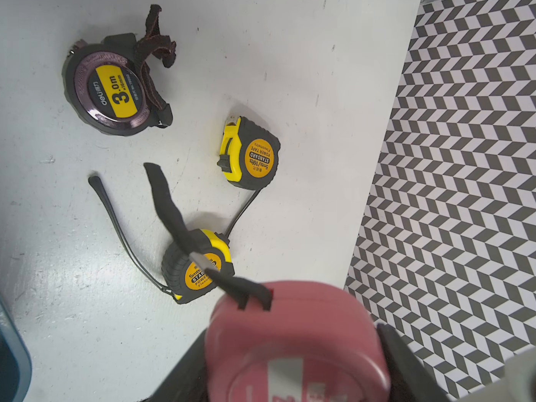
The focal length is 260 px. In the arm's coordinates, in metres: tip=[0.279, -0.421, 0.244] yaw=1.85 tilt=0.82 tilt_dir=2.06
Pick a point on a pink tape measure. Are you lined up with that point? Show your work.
Pink tape measure: at (294, 340)
Going straight down, the gripper lands at: (110, 188)
Gap right in the image ≈ -0.013 m (measured parallel to the ground, though from here the point appears right of the landing spot)
Gap up in the image ≈ 0.019 m (measured parallel to the ground, though from here the point appears below the landing spot)
Image right, in the arm's axes = (cos(yaw), sin(yaw)) = (cos(1.85), sin(1.85)) = (-0.276, 0.961)
Image up, in the arm's axes = (-sin(yaw), cos(yaw)) = (-0.961, -0.276)
Move = gap right * image right + gap up * image up = -0.013 * (-0.276, 0.961) + 0.019 * (-0.961, -0.276) = (-0.015, -0.018) m
Goal = tip + move = (0.279, -0.421) + (-0.015, -0.018) = (0.264, -0.439) m
Distance to move = sqrt((-0.015)^2 + (-0.018)^2) = 0.023 m
Lined up (within 0.02 m)? 0.023 >= 0.02, so no
